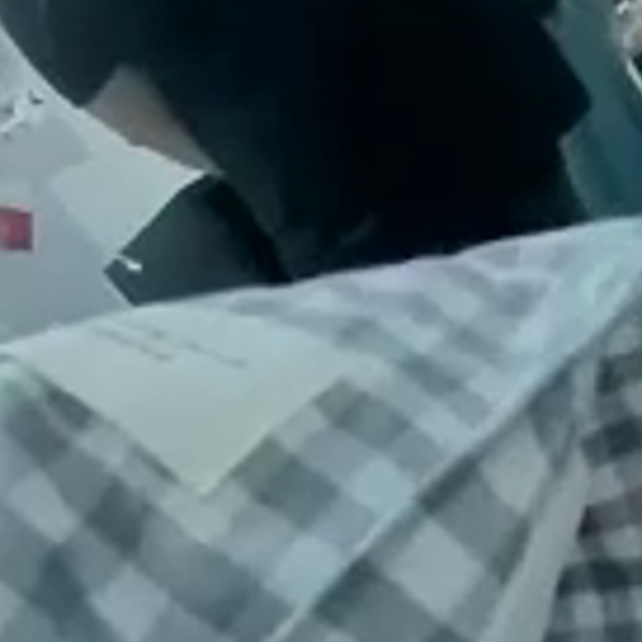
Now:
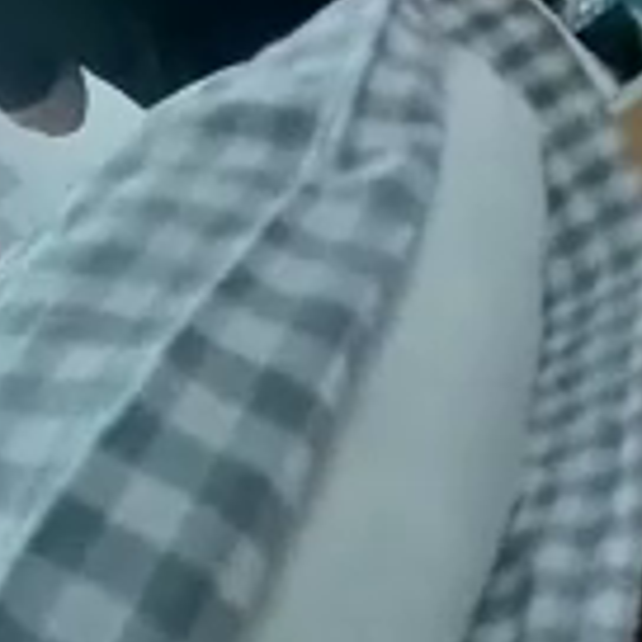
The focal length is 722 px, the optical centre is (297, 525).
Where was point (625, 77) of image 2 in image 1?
out of view
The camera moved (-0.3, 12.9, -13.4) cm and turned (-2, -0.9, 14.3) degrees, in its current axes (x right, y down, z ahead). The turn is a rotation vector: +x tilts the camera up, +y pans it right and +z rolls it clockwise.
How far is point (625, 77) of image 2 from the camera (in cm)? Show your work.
Same point in image 1: out of view, so can't triangulate
Estimated depth ≈ 217.5 cm
